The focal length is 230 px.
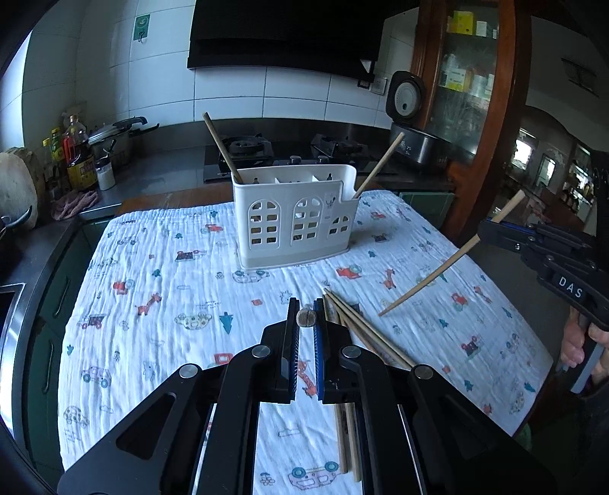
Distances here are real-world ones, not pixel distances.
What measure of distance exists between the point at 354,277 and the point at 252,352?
0.308 metres

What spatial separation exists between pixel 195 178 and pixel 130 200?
0.220 m

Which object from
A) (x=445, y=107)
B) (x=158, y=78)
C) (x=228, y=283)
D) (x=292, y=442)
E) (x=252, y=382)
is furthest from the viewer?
(x=445, y=107)

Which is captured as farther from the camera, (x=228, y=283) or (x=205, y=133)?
(x=205, y=133)

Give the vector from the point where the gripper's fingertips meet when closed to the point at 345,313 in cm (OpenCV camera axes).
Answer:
(5.2, 5.6, 17.4)

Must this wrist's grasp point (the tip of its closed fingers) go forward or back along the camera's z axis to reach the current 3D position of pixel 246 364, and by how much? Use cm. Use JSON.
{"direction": "back", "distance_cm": 6.1}

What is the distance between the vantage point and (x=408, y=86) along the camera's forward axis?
938 mm

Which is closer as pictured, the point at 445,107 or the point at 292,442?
the point at 292,442

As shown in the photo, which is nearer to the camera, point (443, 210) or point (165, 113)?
point (165, 113)

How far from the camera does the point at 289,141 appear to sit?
108.5 centimetres

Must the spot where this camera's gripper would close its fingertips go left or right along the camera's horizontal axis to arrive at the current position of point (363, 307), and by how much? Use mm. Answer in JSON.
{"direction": "right", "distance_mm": 80}

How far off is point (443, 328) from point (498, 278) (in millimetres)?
1667

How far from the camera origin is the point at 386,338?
0.272 metres

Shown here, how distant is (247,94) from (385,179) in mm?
728

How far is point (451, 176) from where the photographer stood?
1.010 m

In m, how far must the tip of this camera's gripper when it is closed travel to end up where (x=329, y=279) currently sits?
0.233

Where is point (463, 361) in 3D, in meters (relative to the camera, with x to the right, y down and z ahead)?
(0.221, 0.164, 0.249)

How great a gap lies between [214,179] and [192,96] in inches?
21.47

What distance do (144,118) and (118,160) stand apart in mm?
203

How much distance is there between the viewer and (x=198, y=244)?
0.390 meters

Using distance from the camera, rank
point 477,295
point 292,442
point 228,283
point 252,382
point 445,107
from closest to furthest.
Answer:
1. point 252,382
2. point 292,442
3. point 228,283
4. point 477,295
5. point 445,107

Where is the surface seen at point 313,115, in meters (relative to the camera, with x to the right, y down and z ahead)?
(0.028, -0.668, 1.075)

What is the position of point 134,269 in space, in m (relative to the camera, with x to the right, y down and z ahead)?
(-0.294, 0.040, 0.318)

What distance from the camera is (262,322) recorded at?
0.285m

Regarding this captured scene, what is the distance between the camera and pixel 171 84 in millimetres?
720

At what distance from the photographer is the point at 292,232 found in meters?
0.340

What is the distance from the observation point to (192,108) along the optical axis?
0.835 m
